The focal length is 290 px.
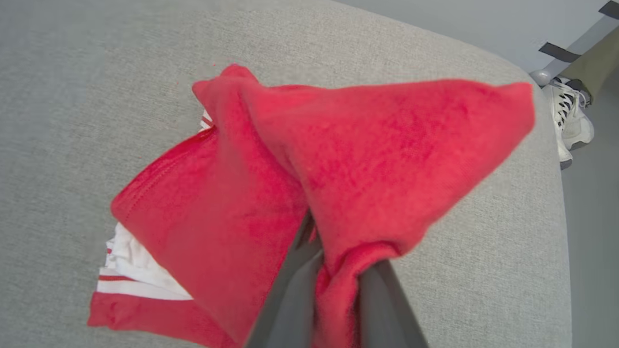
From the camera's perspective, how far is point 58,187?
216 millimetres

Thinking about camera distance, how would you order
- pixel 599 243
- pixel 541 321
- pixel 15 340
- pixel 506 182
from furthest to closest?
1. pixel 599 243
2. pixel 506 182
3. pixel 541 321
4. pixel 15 340

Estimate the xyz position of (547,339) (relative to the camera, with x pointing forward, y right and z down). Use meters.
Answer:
(0.221, 0.202, 0.141)

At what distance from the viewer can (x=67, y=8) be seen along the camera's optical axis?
0.909 ft

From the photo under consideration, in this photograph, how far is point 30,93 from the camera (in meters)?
0.239

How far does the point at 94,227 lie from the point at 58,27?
19.9 cm

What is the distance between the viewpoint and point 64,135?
0.229 meters

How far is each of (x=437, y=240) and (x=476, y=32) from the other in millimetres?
431

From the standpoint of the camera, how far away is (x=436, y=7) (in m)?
0.466

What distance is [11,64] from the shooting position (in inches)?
9.75

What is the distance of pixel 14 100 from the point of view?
0.236m

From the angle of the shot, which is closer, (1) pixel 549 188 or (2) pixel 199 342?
(2) pixel 199 342

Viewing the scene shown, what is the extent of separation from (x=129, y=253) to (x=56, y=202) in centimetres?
7.2

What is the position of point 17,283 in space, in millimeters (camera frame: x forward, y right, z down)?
(196, -202, 76)

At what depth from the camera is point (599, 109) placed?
0.816 meters

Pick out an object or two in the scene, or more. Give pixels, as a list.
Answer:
- white shoe (572, 118)
- garment (216, 204)

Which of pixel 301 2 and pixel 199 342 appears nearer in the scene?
pixel 199 342

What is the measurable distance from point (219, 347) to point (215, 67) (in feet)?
0.758
